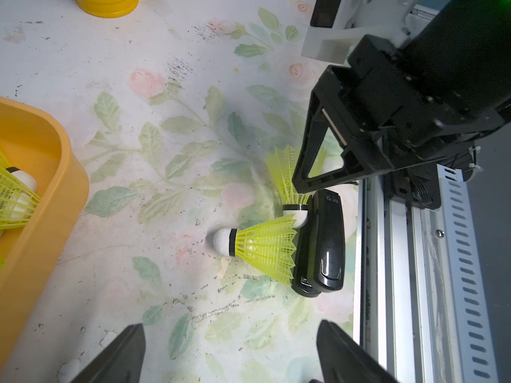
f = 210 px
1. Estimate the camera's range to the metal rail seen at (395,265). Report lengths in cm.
25
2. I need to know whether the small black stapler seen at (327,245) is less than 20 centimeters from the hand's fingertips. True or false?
true
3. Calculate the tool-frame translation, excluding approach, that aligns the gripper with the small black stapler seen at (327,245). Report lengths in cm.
right 9; down 3
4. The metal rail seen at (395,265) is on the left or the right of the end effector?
right
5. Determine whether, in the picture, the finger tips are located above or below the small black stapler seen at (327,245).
below
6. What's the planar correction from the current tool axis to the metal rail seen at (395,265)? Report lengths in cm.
right 19; down 8
